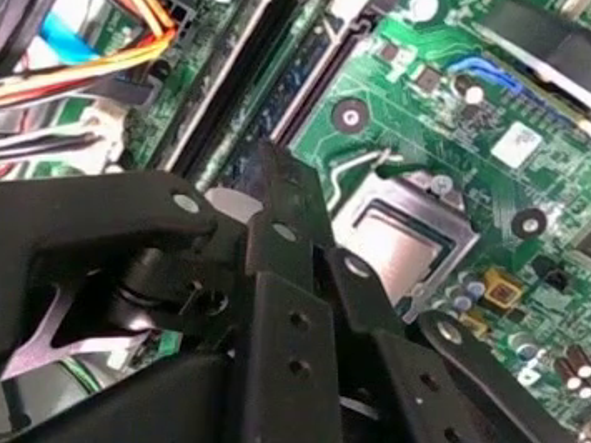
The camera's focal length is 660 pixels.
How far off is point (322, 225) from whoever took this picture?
5.7 inches
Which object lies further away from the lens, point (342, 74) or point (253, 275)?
Point (342, 74)
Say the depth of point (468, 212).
9.1 inches
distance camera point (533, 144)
8.7 inches
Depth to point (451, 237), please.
9.0 inches
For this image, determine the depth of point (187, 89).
8.0 inches
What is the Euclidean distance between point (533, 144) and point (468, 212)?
1.2 inches
